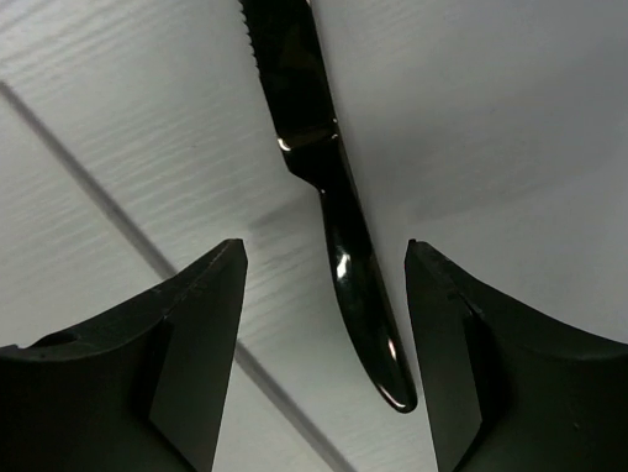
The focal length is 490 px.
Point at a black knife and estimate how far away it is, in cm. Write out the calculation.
Location: (302, 99)
Opposite edges: (283, 159), (343, 143)
Size in the image = √((343 − 283)² + (159 − 143)²) = 62 px
Physical size ≈ 1.9 cm
Distance = focal length × physical size / size in the image = 490 × 1.9 / 62 = 15.0 cm
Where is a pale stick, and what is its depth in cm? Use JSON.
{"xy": [79, 172], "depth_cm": 15.0}
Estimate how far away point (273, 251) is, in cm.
16.1
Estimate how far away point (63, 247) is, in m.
0.158
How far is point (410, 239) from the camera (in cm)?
16.1
